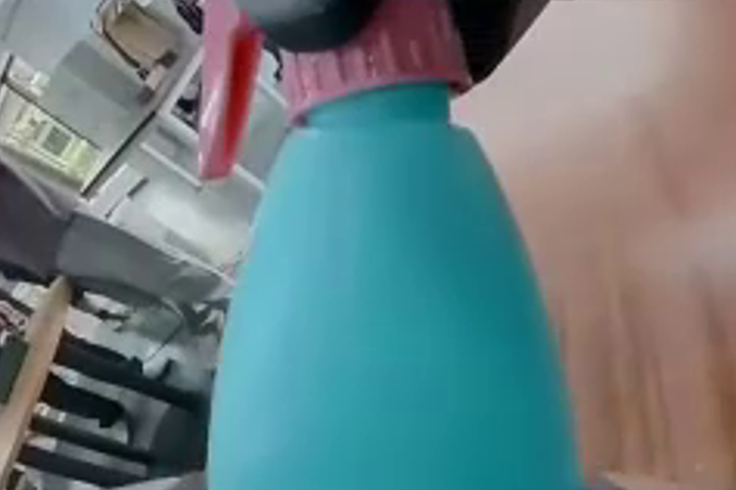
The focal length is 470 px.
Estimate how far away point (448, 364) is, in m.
0.075
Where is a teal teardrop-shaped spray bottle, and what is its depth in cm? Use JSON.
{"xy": [392, 482], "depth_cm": 7.2}
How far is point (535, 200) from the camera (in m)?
0.329
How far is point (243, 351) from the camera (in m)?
0.083
